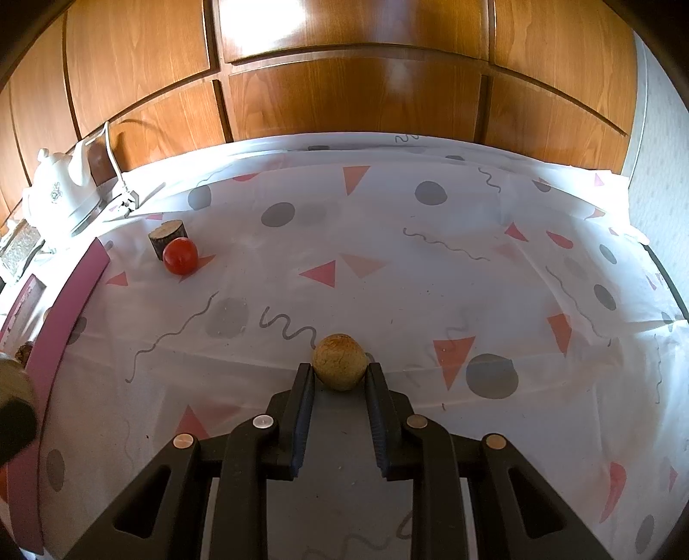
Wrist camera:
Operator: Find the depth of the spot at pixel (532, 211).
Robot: 0.207 m.
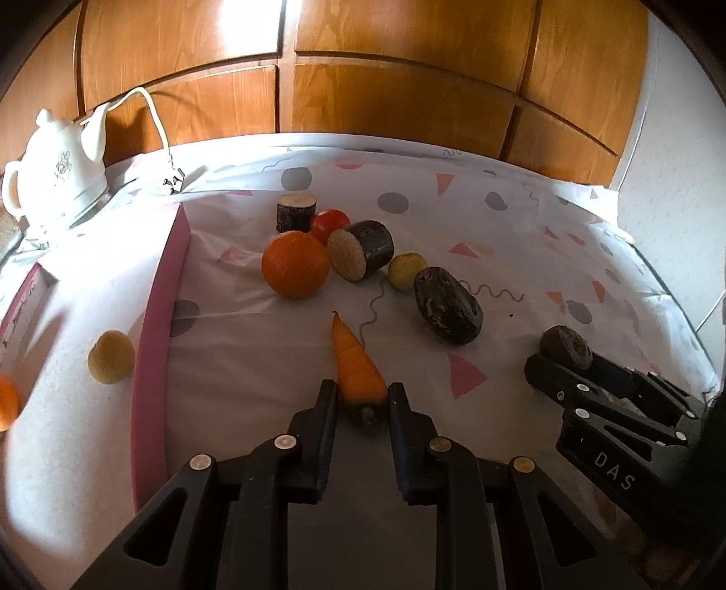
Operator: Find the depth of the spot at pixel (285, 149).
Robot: 0.338 m.
